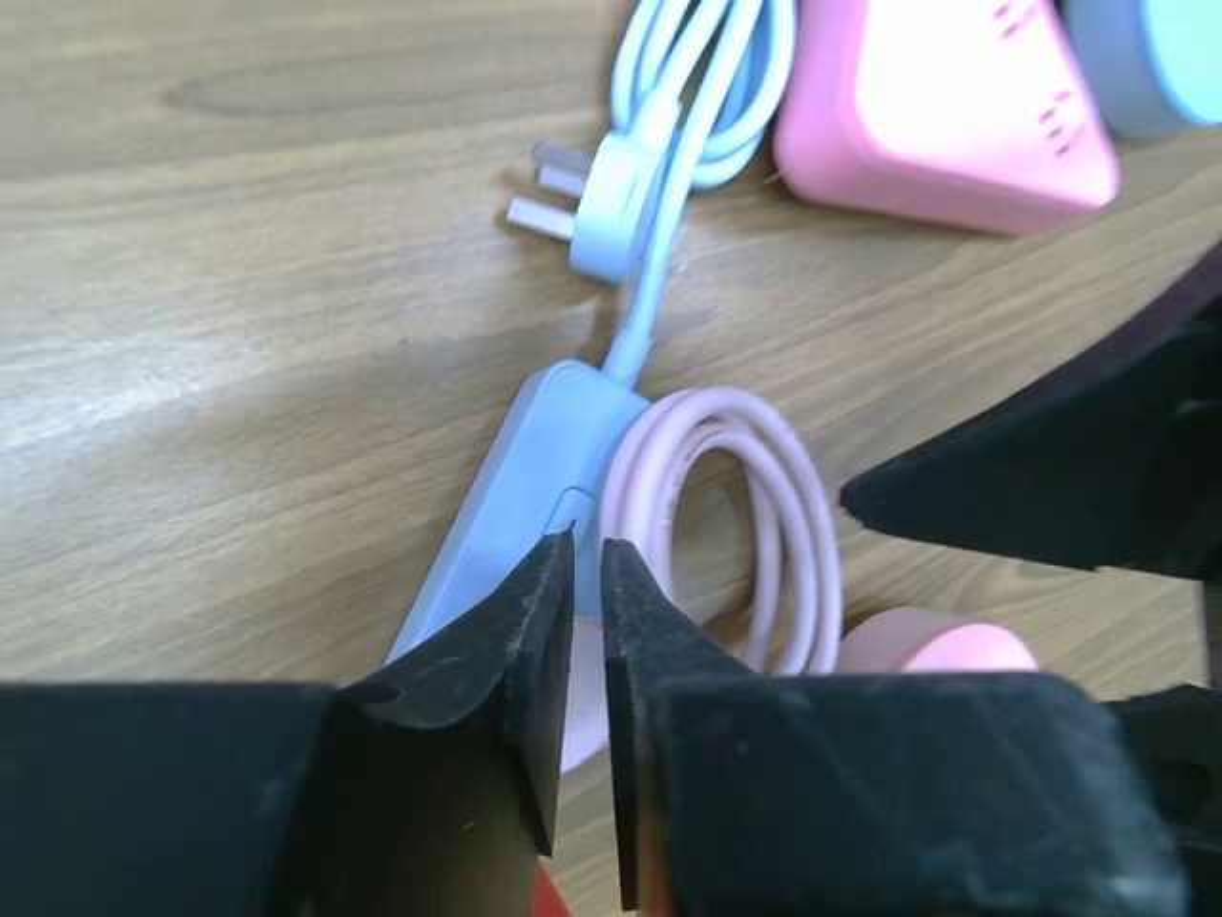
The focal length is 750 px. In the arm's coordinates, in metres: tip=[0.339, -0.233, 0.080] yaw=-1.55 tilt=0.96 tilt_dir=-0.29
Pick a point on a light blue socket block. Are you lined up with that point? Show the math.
Light blue socket block: at (537, 486)
Where the gripper would land if lowered straight down: (505, 528)
Offset right in the picture ≈ 0.001 m
Offset up in the picture ≈ 0.012 m
Picture right, in the arm's axes = (cos(yaw), sin(yaw)) = (cos(-1.55), sin(-1.55)) = (0.021, -1.000)
Picture up, in the arm's axes = (-sin(yaw), cos(yaw)) = (1.000, 0.021)
Move = offset right × picture right + offset up × picture up = 0.001 × (0.021, -1.000) + 0.012 × (1.000, 0.021) = (0.012, -0.001) m
Target = tip + move = (0.339, -0.233) + (0.012, -0.001) = (0.351, -0.234) m
Length of the move = √(0.012² + (-0.001)²) = 0.012 m
Lined up (within 0.02 m)? 0.012 < 0.02, so yes
